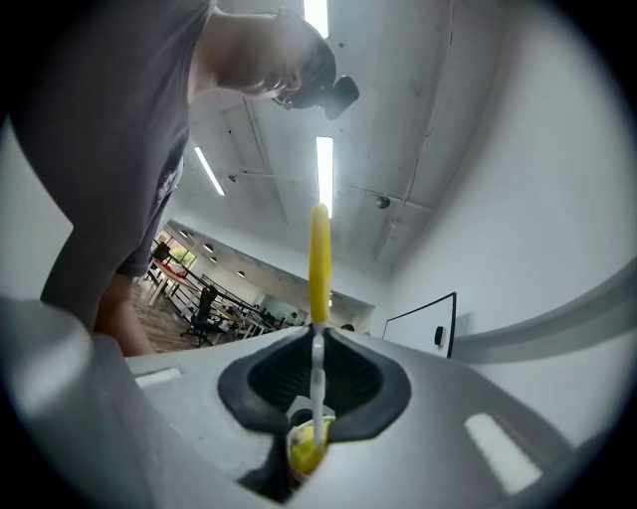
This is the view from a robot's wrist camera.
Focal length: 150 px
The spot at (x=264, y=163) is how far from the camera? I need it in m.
2.56
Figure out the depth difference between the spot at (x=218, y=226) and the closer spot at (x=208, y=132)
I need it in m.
1.91
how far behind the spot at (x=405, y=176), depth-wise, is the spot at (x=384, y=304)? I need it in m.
1.08
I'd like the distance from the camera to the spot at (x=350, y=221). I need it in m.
2.90
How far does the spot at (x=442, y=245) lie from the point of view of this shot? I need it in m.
1.38
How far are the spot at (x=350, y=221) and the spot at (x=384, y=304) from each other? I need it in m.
1.82
